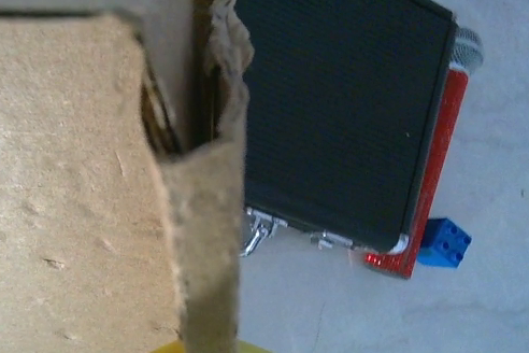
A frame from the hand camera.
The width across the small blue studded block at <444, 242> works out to 1.5 inches.
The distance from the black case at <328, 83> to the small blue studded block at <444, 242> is 6.7 inches.
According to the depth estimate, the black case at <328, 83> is 11.9 inches from the camera.
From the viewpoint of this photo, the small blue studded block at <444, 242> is 13.8 inches away.
